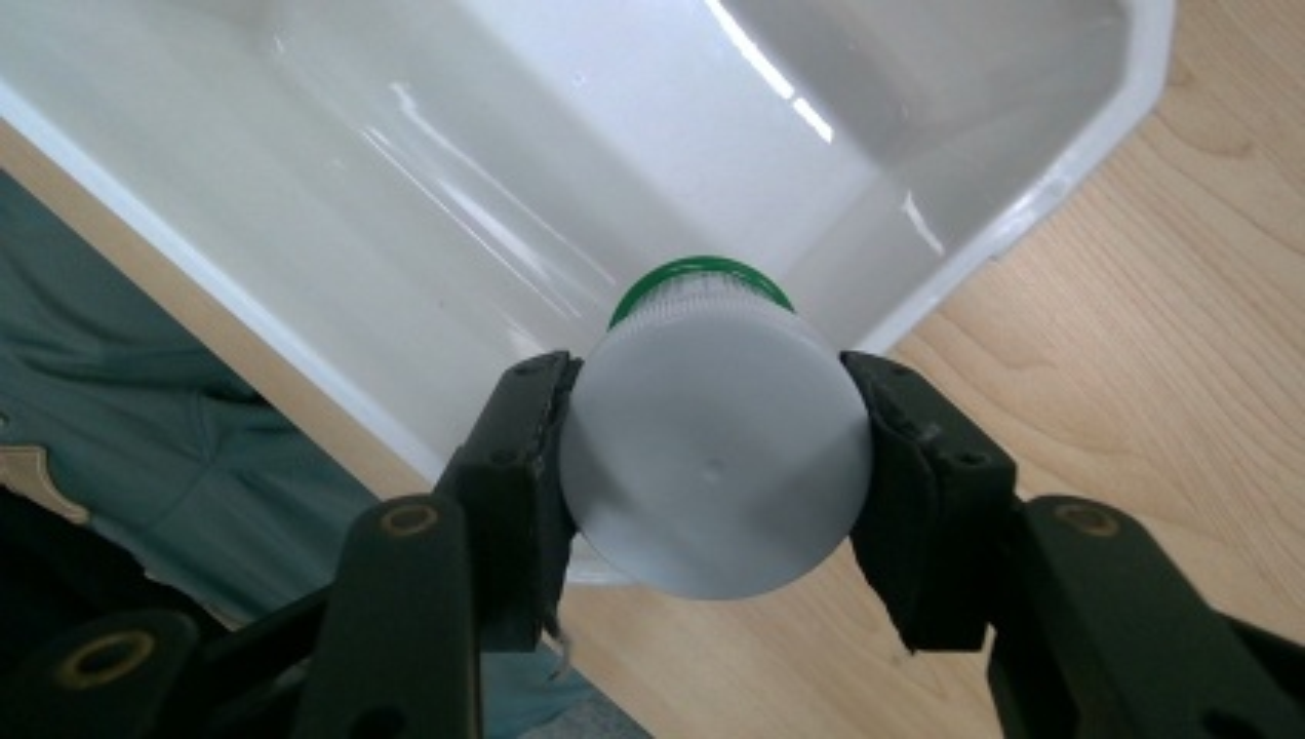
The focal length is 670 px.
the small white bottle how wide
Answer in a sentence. I'd put it at 4.0 cm.
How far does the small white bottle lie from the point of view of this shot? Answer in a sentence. Its depth is about 8.3 cm.
